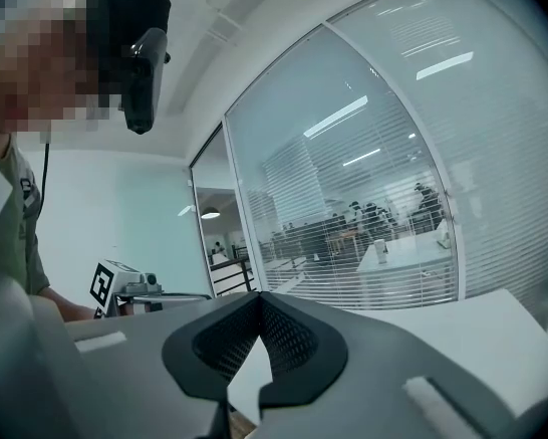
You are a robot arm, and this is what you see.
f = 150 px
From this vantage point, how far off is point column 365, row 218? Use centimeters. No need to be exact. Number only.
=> 61
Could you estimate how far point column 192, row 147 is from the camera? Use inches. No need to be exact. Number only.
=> 60
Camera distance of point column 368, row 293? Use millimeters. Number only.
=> 592
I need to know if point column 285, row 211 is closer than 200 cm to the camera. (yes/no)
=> Yes.
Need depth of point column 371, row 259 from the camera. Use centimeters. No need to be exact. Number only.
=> 59
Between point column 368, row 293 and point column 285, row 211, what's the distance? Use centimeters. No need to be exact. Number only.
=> 60
